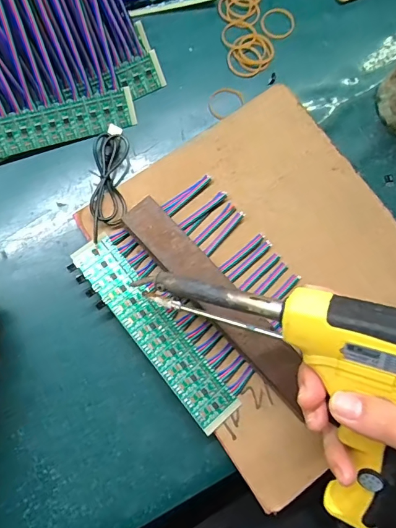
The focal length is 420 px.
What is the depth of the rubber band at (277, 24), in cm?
40.4
